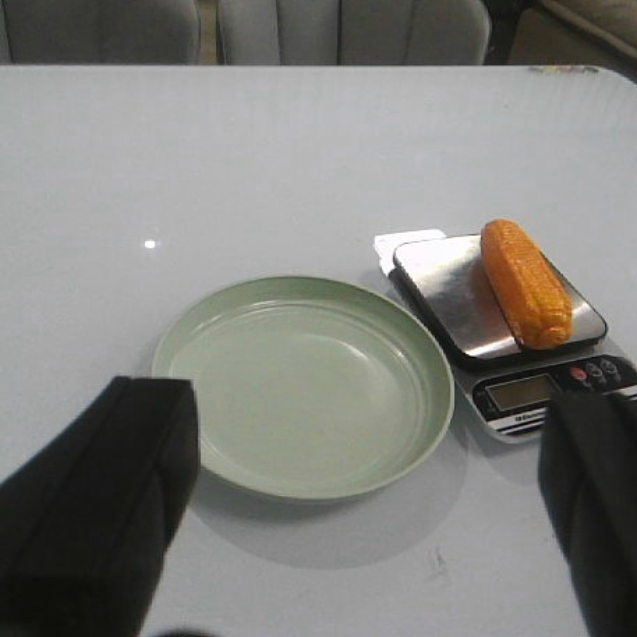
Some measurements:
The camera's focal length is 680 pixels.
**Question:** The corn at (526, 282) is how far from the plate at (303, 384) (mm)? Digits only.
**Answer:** 174

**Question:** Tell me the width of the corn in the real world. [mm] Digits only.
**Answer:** 47

